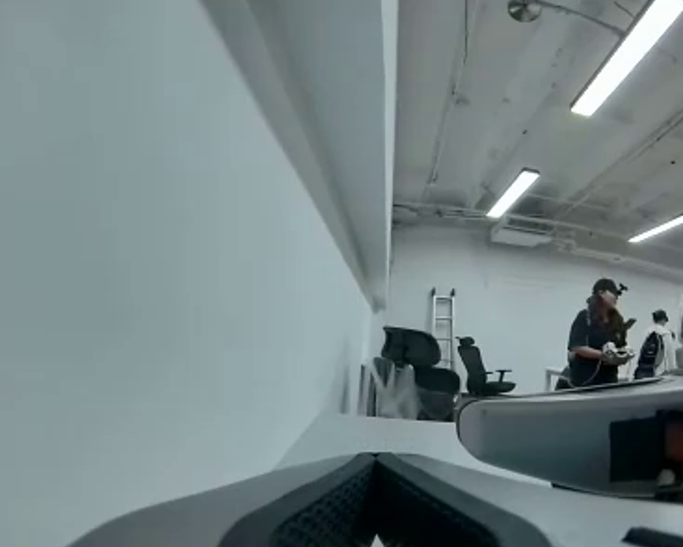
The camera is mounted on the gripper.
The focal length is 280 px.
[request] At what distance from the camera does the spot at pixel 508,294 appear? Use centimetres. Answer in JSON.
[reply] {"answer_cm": 410}
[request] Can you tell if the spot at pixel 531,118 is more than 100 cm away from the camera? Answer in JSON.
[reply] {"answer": true}
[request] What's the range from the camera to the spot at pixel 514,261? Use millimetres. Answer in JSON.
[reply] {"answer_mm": 4230}
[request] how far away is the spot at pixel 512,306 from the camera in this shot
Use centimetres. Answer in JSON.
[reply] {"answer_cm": 404}
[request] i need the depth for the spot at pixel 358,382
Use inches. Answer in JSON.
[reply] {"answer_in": 77}
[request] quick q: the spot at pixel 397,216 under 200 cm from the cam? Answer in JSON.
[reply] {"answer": false}
